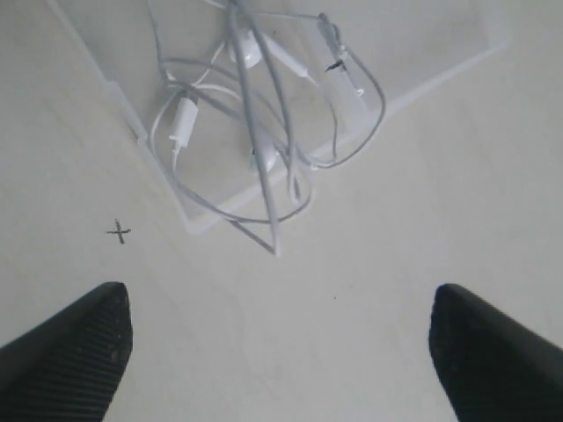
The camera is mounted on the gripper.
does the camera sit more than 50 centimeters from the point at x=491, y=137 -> No
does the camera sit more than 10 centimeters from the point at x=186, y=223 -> Yes
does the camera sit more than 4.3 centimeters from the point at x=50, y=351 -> Yes
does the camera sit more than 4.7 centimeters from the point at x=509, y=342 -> Yes
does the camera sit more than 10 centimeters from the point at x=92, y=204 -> Yes
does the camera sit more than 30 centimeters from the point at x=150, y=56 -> No
